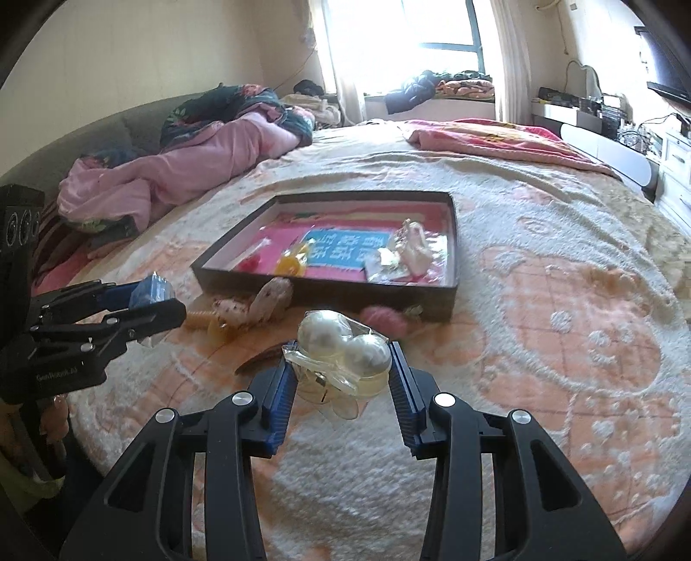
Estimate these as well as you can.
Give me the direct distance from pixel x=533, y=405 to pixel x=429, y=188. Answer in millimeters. About 440 millimeters.
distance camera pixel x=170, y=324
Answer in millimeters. About 132 millimeters.
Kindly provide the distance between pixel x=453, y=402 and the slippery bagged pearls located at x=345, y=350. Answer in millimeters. About 45 millimeters.
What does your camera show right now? I see a bedroom where black gripper fingers are in front of a bed with a patterned cover, on which a shallow dark-rimmed box and several small items sit, with rumpled bedding and a bright window behind.
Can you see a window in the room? Yes, there is a bright window at the back of the room.
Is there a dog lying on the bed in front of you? No, there isn't.
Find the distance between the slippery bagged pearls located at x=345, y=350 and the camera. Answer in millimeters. About 101 millimeters.
